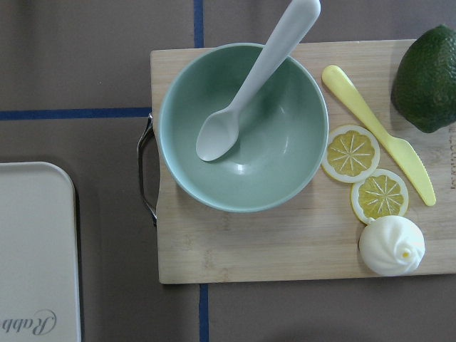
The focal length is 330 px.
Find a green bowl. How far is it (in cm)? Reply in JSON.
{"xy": [274, 158], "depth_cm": 30.9}
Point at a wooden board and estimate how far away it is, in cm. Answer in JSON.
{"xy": [304, 239], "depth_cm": 34.1}
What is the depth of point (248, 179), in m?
0.308
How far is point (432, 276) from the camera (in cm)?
34.7
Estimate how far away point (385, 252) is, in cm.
31.0
